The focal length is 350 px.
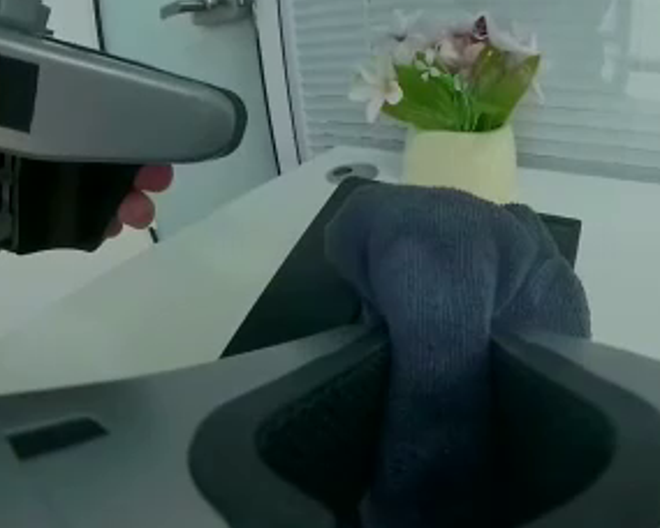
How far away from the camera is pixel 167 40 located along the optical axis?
72.2 centimetres

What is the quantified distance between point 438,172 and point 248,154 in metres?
0.50

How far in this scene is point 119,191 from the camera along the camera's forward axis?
0.14m

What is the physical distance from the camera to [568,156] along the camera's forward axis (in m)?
0.35

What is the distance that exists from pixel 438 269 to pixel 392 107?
0.25 meters

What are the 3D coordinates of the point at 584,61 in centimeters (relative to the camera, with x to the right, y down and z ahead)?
(28.0, -21.6, 27.4)

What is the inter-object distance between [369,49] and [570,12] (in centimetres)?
28.9

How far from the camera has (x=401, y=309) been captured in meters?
0.10

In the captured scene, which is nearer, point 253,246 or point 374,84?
point 374,84

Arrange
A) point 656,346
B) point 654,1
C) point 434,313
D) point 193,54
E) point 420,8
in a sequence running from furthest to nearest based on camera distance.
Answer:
point 193,54 > point 420,8 > point 654,1 > point 656,346 > point 434,313

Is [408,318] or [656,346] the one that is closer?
[408,318]

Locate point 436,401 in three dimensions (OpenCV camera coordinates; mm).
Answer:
(27, 39, 96)

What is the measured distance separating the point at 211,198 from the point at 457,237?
90.5 centimetres

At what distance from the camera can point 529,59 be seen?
0.24 m

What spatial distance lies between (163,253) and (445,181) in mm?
284

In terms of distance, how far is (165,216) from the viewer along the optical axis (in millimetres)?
960

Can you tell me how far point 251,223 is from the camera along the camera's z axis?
37.7 centimetres

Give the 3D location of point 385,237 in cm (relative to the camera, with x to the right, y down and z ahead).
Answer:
(1.6, -0.8, 10.7)

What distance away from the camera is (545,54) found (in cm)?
29.9

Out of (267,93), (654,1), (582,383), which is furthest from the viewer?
(267,93)

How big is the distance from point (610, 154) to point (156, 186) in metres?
0.45

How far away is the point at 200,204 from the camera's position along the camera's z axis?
95.3cm

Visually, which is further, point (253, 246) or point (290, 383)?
point (253, 246)
